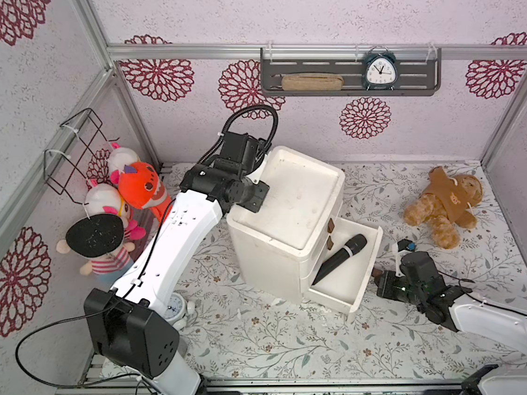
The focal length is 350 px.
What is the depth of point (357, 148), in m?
1.25
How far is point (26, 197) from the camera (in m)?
0.66
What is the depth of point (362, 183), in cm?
118.8
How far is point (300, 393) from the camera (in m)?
0.79
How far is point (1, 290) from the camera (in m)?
0.64
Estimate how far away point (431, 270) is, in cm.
70.5
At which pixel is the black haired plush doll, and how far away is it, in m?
(98, 238), 0.780 m
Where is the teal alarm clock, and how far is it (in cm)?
(380, 70), 91.5 cm
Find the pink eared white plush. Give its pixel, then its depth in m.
(119, 157), 0.967 m
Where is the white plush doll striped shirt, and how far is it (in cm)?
(100, 198), 87.0 cm
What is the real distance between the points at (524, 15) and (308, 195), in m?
0.73
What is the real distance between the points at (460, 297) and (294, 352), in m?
0.41
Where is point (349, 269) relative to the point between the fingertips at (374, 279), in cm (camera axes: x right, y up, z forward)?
-6.0, 1.1, 6.5
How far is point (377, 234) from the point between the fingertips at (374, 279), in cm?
12.3
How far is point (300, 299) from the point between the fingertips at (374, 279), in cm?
20.2
